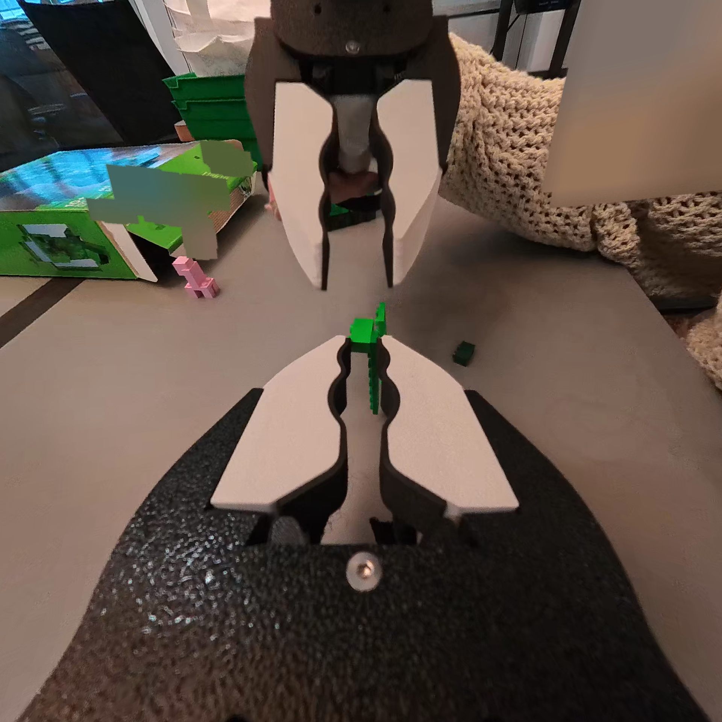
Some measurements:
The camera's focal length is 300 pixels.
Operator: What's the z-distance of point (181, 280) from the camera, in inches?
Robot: 12.9 in
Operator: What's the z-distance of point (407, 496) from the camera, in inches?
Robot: 2.7 in
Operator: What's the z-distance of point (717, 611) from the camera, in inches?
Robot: 4.9 in
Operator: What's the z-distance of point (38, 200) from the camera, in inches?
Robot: 12.0 in
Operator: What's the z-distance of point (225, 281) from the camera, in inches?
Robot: 12.6 in
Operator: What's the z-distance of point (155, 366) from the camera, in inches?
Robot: 9.7 in
